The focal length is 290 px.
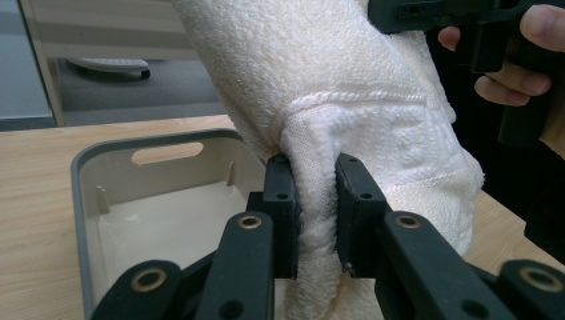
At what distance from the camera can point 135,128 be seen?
478mm

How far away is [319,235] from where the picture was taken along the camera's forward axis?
0.090 metres

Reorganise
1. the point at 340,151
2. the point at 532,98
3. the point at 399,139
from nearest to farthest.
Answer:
the point at 340,151
the point at 399,139
the point at 532,98

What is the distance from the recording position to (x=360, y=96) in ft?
0.398

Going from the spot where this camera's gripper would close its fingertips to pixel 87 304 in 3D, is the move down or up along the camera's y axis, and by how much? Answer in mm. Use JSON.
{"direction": "down", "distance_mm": 84}

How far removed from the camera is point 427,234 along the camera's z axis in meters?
0.065

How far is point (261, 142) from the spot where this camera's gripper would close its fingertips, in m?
0.024

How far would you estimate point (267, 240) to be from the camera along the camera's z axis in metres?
0.063

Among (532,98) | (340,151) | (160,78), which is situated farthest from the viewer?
(160,78)

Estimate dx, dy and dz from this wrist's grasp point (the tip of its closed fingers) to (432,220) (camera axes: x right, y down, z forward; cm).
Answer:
(5.2, 1.8, 0.6)

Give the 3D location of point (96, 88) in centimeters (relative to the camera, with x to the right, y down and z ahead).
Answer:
(-103.0, -39.6, 158.8)

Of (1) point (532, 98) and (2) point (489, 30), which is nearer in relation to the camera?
(2) point (489, 30)

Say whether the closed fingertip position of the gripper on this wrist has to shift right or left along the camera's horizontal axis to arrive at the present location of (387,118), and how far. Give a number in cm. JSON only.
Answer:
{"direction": "right", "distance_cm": 3.7}

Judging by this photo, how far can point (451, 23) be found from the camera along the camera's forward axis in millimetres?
170

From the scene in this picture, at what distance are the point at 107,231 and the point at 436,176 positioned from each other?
1.084 feet

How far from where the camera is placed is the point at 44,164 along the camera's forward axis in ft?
1.228

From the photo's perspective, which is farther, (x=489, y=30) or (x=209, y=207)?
(x=209, y=207)

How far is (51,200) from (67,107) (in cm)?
135.8

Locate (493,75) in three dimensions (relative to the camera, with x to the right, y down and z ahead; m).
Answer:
(0.147, -0.059, 0.199)

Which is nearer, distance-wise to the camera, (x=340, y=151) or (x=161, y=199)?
(x=340, y=151)

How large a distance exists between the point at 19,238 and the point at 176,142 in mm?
182

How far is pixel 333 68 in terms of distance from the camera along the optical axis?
0.373 feet

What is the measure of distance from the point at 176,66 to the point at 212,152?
1.903 meters

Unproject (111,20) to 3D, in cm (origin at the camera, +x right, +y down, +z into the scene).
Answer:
(-69.5, -56.6, 116.3)

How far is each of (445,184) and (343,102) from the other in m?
0.068

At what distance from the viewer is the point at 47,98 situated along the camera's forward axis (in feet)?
3.912
